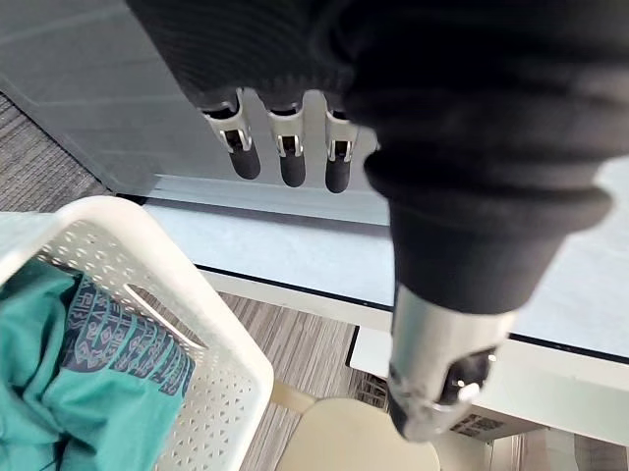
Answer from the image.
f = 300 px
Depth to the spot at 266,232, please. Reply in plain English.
From where the picture was taken, the spot at 266,232 is about 51.7 cm away.
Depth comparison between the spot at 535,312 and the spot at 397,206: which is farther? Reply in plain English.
Of the spot at 535,312 and the spot at 397,206, the camera is farther from the spot at 535,312.
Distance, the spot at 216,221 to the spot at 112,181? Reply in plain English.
The segment joining the spot at 216,221 and the spot at 112,181 has a length of 24.8 cm.
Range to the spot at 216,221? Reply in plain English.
The distance from the camera to the spot at 216,221 is 56.1 cm.
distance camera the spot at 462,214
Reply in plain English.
Along the camera's viewing axis, the spot at 462,214 is 5.2 cm out.
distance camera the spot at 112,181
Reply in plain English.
The spot at 112,181 lies at roughly 60.6 cm from the camera.
